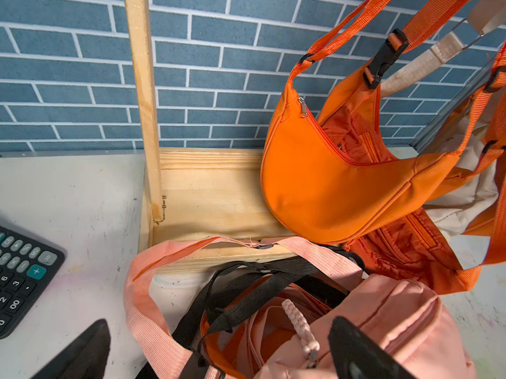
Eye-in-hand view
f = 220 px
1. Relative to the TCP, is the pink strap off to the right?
No.
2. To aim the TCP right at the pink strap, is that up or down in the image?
Down.
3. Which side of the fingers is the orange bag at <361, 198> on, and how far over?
7.9in right.
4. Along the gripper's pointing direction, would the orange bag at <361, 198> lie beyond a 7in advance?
Yes.
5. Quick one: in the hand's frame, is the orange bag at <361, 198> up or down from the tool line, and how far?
2.4in down.
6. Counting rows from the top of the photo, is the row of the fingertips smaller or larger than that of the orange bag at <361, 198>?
Larger.
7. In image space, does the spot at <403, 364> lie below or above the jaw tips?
Below.
